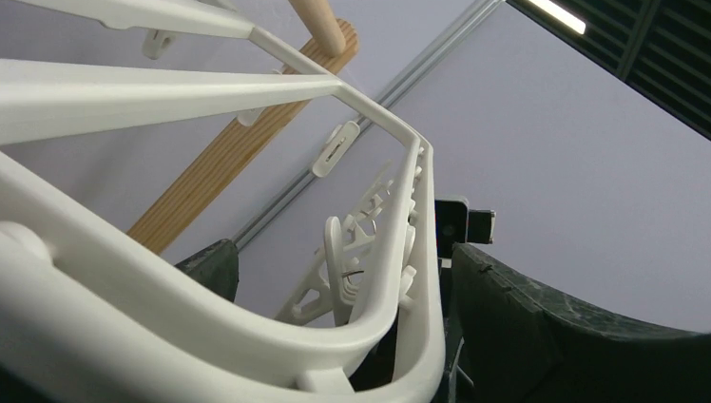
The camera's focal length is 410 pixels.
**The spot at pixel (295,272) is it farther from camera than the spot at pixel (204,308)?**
Yes

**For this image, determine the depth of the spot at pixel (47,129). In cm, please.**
About 9.9 cm from the camera.

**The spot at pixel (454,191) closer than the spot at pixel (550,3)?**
Yes

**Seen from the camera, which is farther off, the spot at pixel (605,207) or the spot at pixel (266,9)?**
The spot at pixel (605,207) is more distant.

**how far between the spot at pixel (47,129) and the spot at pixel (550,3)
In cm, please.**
289.2 cm or so.

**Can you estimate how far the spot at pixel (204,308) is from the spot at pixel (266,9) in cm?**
Roughly 58.4 cm.

